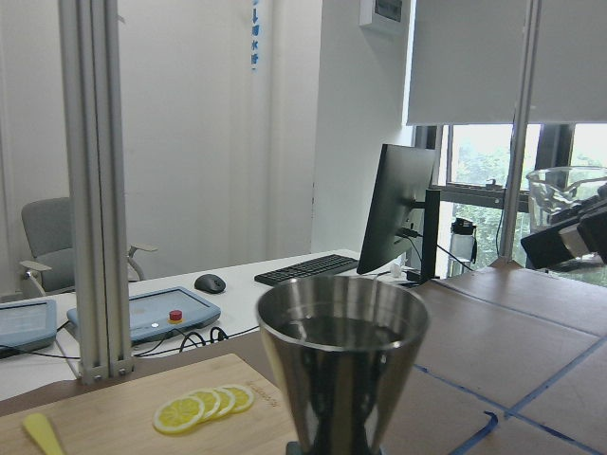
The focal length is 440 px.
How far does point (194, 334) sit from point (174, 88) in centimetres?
197.4

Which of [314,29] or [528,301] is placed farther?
[314,29]

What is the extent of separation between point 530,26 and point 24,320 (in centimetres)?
148.3

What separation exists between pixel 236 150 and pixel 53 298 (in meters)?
1.869

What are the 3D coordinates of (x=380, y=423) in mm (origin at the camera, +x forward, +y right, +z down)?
(167, 29, 73)

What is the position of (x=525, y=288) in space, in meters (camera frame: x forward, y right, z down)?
(1.150, 0.579, 0.153)

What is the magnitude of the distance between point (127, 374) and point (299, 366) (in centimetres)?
52.9

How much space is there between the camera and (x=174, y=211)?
8.954 ft

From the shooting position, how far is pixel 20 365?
0.833 meters

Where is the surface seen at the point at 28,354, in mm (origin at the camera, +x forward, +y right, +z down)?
(873, -546, 248)

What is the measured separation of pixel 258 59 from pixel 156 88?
0.606m

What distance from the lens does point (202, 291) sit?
1.298m

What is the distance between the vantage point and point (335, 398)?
0.161 meters

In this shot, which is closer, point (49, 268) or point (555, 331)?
point (555, 331)

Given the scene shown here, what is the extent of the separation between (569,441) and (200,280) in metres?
1.009

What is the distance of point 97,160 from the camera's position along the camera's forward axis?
0.553 m

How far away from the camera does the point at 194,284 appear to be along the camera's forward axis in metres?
1.322

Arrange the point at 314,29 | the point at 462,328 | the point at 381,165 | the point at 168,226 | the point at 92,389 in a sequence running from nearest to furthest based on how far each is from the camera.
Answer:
the point at 92,389 → the point at 462,328 → the point at 381,165 → the point at 314,29 → the point at 168,226

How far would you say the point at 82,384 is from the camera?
0.583m

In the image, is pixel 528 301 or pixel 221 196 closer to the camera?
pixel 528 301

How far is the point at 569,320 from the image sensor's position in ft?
3.063

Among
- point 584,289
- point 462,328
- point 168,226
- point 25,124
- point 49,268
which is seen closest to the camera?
point 462,328

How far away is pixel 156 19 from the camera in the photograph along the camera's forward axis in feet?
7.991
